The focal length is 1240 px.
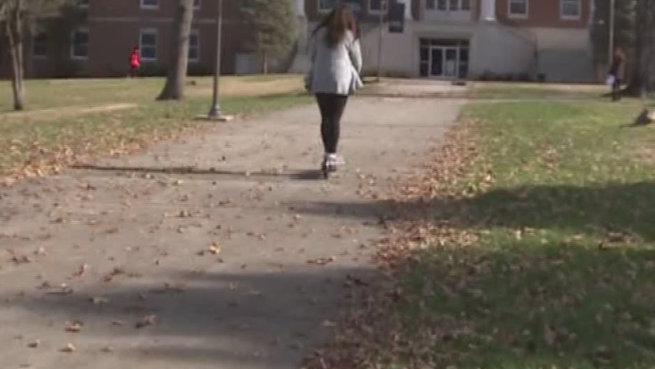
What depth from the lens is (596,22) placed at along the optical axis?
63.5 m

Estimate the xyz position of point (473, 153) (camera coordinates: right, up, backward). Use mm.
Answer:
(2170, 472, -18713)

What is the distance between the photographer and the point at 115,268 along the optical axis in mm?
9143

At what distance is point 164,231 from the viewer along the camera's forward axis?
35.2 ft

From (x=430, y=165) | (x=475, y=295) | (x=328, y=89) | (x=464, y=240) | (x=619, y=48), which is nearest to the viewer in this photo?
(x=475, y=295)

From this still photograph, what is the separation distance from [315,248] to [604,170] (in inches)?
292

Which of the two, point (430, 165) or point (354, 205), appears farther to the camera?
point (430, 165)

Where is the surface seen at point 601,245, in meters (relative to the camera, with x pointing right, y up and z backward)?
(2.29, -0.51, -10.61)

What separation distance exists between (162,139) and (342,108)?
526 centimetres

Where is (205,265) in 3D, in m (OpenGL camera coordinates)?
(-0.92, -0.61, -9.39)

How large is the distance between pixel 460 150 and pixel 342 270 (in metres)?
10.1

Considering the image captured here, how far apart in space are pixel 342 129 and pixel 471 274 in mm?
12315

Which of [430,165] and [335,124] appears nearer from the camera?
[335,124]

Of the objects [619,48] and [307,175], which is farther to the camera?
[619,48]

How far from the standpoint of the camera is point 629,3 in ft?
205

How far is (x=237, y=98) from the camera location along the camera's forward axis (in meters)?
35.2

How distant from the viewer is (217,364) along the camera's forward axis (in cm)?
673

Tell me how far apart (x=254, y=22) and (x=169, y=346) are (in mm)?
55393

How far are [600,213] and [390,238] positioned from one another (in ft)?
9.26

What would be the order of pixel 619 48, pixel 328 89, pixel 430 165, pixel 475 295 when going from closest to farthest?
pixel 475 295 → pixel 328 89 → pixel 430 165 → pixel 619 48

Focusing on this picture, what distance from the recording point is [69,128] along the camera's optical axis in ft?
66.5

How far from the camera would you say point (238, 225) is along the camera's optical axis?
11107 mm

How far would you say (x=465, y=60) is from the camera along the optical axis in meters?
67.2
